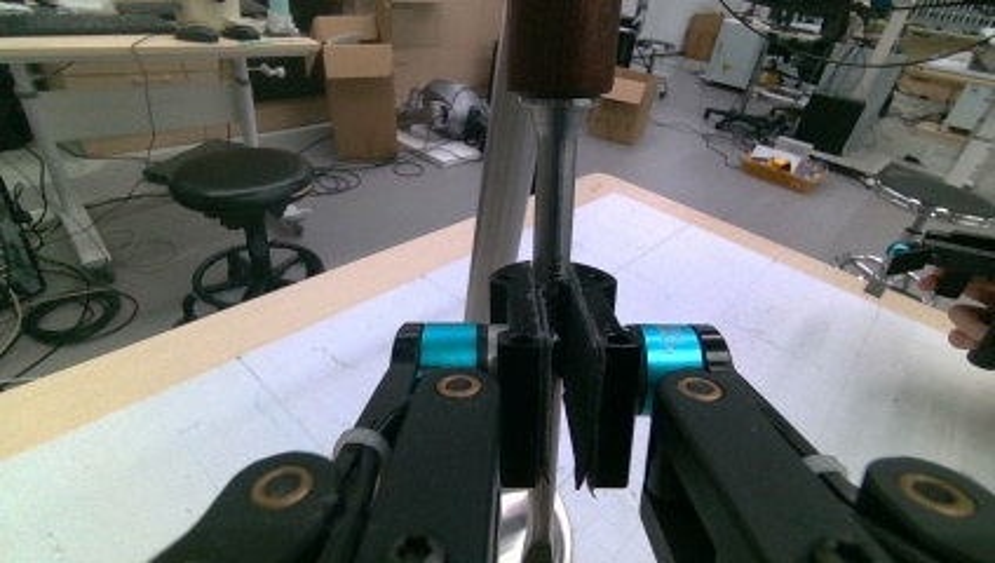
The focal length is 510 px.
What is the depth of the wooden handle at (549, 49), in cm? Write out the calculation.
Physical size ≈ 1.9 cm
Edges: (510, 49), (616, 49)
Size in the image = 616 - 510 = 106 px
Depth = focal length · physical size / size in the image = 510 · 1.9 / 106 = 9.1 cm
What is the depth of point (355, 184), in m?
2.25
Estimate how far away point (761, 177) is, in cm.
303.3
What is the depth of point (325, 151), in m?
2.52
